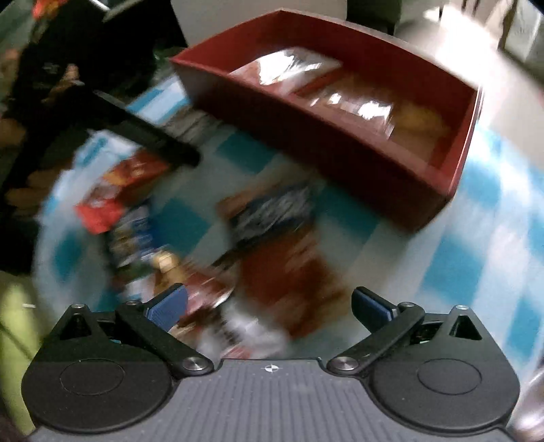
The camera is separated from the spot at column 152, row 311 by 0.090m.
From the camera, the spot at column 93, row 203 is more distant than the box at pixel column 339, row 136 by 0.063m.
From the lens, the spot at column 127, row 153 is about 0.274m away.
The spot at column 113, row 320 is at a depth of 0.075m.
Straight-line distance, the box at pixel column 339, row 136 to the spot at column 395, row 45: 0.193m.
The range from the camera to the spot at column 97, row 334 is 0.060m.
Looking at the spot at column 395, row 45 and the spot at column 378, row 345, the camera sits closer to the spot at column 378, row 345.
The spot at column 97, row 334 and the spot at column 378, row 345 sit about 0.085m from each other.
